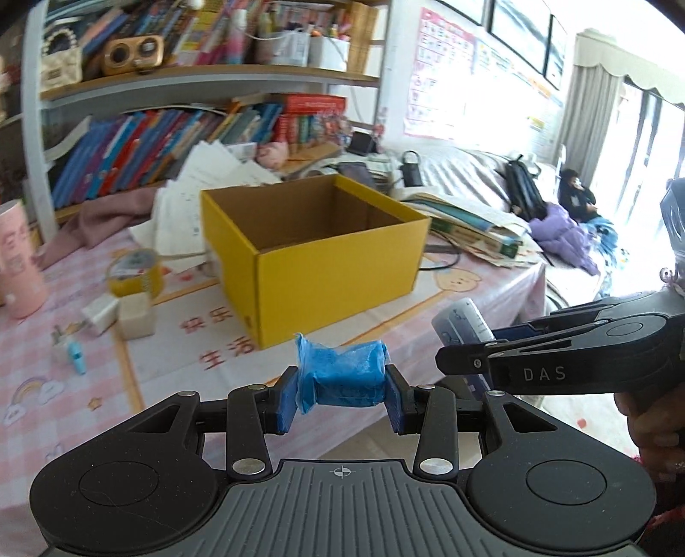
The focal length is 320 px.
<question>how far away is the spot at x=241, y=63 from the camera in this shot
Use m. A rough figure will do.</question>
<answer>That's 0.61m.</answer>
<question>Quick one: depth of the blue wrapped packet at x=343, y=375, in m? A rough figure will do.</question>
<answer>The blue wrapped packet at x=343, y=375 sits about 0.14m away.</answer>
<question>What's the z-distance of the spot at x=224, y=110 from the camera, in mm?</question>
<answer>Approximately 715mm.</answer>
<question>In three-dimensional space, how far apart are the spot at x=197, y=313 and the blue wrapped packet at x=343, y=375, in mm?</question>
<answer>About 304mm, straight-line.</answer>
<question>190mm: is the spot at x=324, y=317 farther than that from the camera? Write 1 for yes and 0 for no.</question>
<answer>1</answer>
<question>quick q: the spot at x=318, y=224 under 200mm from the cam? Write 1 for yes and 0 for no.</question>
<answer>0</answer>
